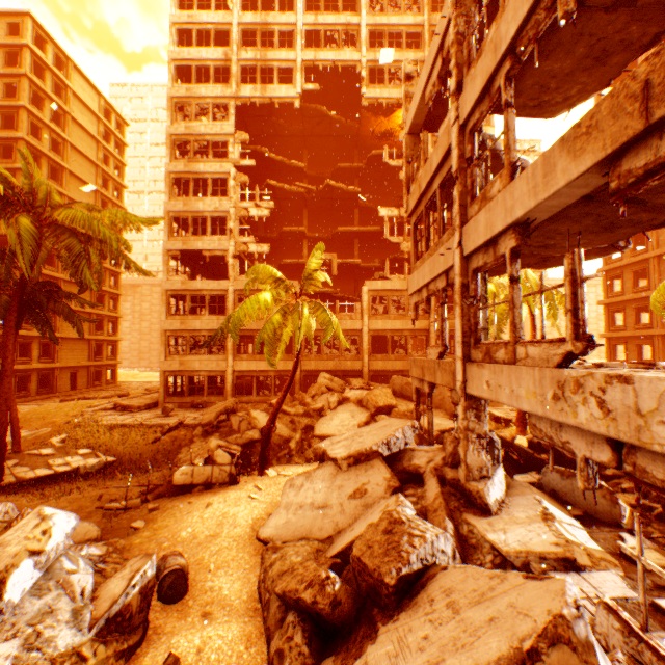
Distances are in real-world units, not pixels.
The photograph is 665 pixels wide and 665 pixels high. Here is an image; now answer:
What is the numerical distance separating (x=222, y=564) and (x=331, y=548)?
7.69 ft

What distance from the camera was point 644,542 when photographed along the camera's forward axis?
5762mm

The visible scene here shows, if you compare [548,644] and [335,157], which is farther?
[335,157]

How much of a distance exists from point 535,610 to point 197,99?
33094mm

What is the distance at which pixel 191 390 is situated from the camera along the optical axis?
29.3 meters

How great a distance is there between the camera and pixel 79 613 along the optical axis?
4.50m

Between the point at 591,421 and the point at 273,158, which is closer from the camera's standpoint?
the point at 591,421

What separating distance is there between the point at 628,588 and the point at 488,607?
2.78 meters

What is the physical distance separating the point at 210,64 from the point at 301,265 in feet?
55.3

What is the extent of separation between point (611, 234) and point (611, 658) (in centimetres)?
622

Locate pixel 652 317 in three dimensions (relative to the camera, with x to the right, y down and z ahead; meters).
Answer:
(25.55, -1.21, 26.59)

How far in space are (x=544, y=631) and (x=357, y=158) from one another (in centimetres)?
3602

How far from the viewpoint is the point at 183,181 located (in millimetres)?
27234

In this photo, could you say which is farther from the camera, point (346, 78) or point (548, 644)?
point (346, 78)

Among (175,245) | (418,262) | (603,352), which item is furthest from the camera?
(603,352)

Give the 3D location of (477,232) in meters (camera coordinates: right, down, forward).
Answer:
(2.91, -2.01, 6.68)

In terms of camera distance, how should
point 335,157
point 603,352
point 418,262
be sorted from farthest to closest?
point 603,352 > point 335,157 > point 418,262

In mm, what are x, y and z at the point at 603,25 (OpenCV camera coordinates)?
(4420, -5014, 5430)

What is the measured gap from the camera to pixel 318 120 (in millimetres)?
28750

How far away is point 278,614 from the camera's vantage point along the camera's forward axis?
5.20 metres

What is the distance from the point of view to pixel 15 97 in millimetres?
33625

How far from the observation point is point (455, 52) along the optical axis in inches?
302

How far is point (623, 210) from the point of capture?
3.58 metres
